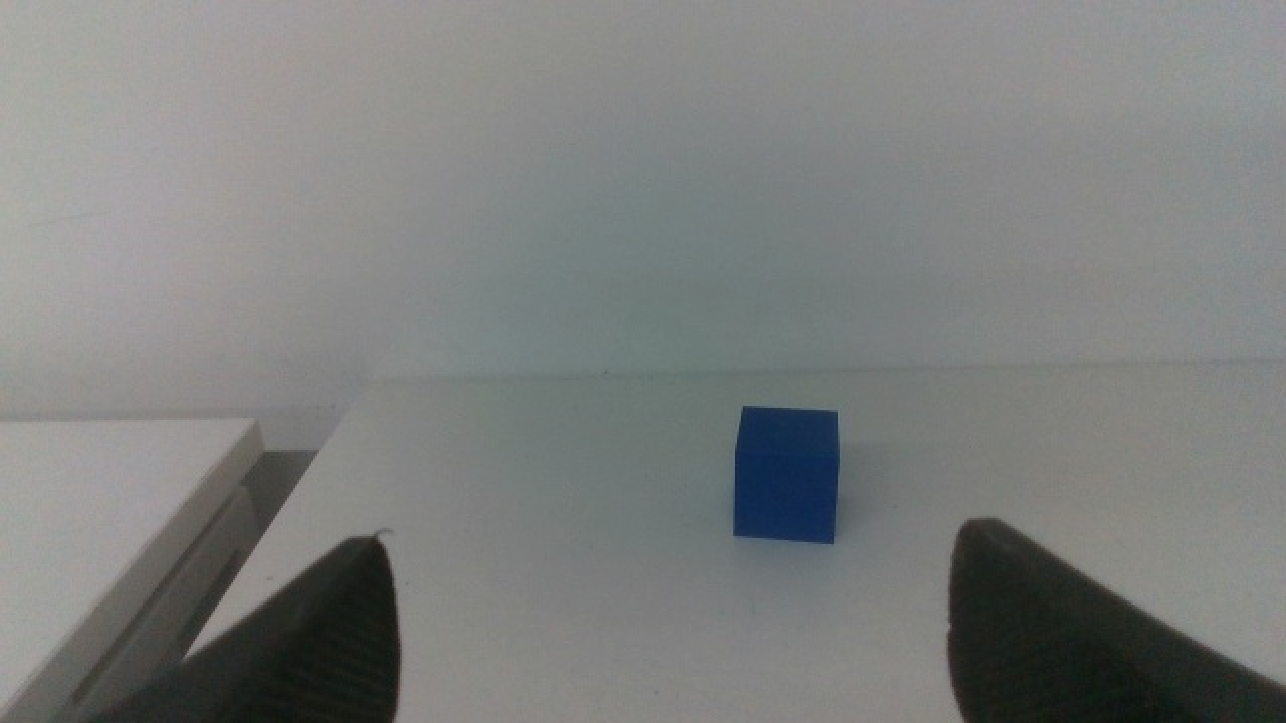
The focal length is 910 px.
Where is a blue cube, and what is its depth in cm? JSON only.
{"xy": [788, 438], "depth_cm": 45.7}
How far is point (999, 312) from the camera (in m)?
0.620
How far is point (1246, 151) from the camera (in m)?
0.572
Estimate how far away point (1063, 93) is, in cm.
56.2
